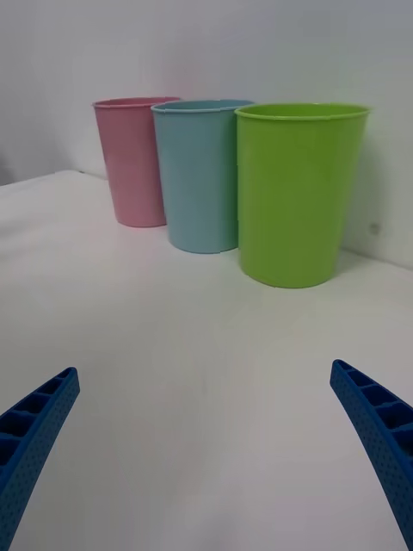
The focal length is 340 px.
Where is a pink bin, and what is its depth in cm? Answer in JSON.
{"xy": [134, 162], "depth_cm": 60.8}
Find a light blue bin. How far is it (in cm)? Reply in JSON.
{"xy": [201, 175], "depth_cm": 50.5}
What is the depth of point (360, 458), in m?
0.269
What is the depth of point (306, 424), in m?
0.297
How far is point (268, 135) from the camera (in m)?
0.383
